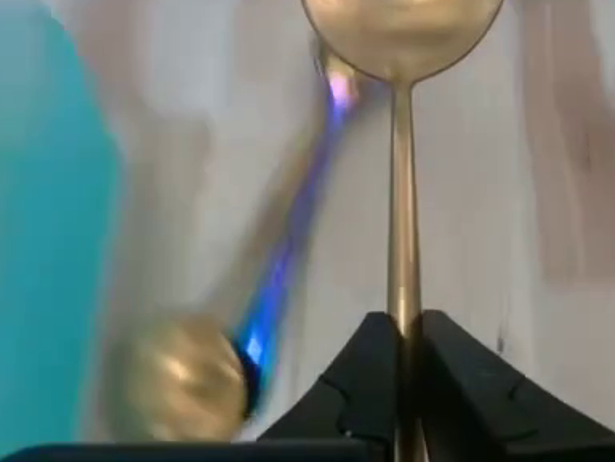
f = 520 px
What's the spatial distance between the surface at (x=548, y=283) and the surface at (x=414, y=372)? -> 5.1 inches
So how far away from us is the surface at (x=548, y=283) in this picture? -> 7.7 inches
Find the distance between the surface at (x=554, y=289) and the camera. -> 7.6 inches
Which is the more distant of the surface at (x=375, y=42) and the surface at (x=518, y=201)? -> The surface at (x=518, y=201)
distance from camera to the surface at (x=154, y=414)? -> 7.1 inches
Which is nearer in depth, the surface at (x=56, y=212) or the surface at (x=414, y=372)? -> The surface at (x=414, y=372)
